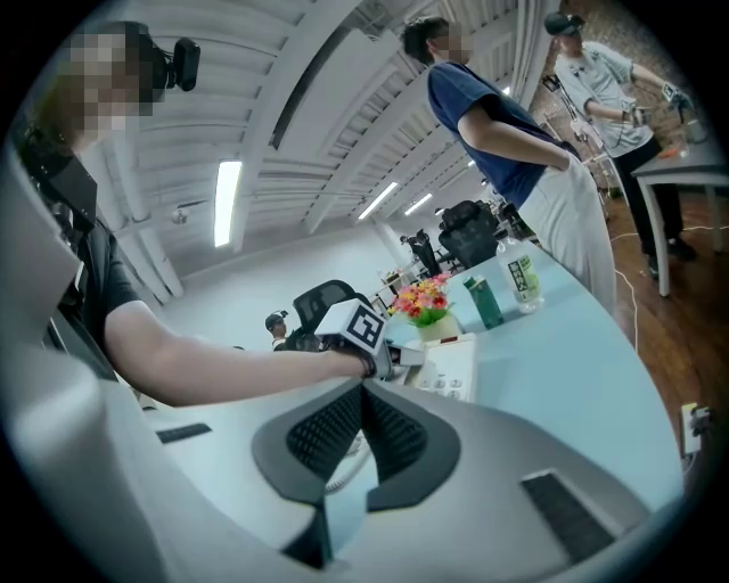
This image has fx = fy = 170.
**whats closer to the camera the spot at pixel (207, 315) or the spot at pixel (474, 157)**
the spot at pixel (474, 157)

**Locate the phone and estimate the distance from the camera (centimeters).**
(449, 370), 26 centimeters

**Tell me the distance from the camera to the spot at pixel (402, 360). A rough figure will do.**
approximately 27 centimeters

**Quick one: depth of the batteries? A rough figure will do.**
batteries not found

